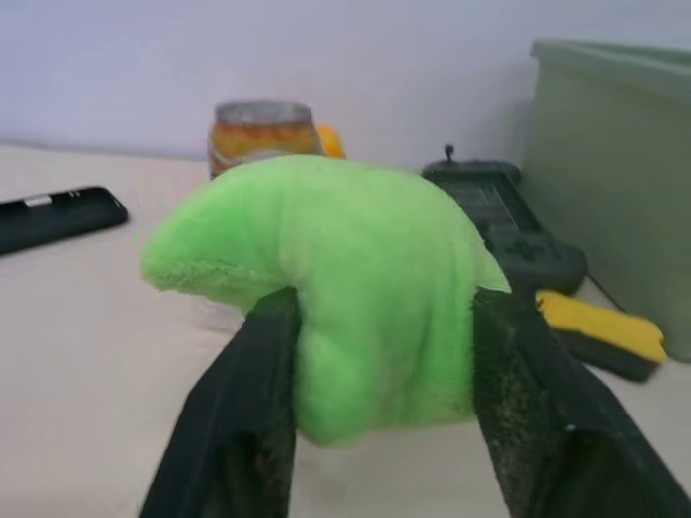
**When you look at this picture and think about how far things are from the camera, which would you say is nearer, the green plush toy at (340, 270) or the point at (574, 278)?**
The green plush toy at (340, 270), by the look of it.

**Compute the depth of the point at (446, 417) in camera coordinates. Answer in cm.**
The point at (446, 417) sits about 9.2 centimeters away.

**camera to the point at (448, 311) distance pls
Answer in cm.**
The camera is 8.8 centimeters from the point at (448, 311).

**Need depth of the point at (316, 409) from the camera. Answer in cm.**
Depth: 7.6 centimeters.

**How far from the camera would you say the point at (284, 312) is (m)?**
Around 0.080 meters.

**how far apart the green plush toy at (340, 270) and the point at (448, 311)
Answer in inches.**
Best guess: 1.0 inches.

